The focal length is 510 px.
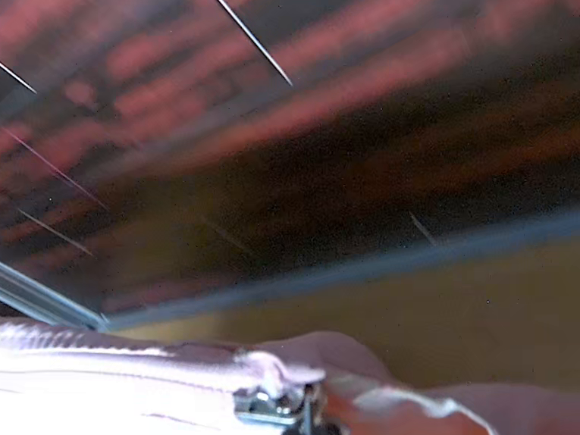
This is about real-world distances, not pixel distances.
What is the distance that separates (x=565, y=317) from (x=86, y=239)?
59.9 centimetres

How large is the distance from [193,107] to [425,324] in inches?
12.19

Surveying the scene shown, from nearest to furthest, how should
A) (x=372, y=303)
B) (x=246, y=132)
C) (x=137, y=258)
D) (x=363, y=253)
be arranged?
(x=246, y=132) → (x=372, y=303) → (x=363, y=253) → (x=137, y=258)

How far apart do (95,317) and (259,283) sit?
0.411 meters

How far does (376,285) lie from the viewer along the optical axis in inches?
23.51

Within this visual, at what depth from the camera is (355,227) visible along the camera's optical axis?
1.946 feet

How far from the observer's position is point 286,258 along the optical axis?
67.7 cm

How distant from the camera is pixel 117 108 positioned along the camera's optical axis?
485 millimetres

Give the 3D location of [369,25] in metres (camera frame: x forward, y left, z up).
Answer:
(0.366, -0.060, 0.135)

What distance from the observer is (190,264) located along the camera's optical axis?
0.739 metres

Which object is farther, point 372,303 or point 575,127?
point 372,303

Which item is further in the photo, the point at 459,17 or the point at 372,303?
the point at 372,303

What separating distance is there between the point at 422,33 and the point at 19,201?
553 millimetres

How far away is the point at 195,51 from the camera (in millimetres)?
414

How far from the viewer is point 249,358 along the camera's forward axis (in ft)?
0.505

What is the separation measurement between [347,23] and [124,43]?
18.8 centimetres

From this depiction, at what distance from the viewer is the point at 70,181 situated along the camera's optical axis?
1.996 ft

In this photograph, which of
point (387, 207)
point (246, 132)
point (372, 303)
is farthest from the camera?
point (372, 303)

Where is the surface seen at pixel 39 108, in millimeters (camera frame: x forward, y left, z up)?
(505, 248, 103)

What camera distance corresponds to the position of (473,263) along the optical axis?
20.96 inches

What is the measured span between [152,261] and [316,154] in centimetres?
35.6

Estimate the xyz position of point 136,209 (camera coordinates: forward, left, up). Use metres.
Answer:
(0.636, 0.187, 0.012)

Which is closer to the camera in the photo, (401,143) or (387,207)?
(401,143)
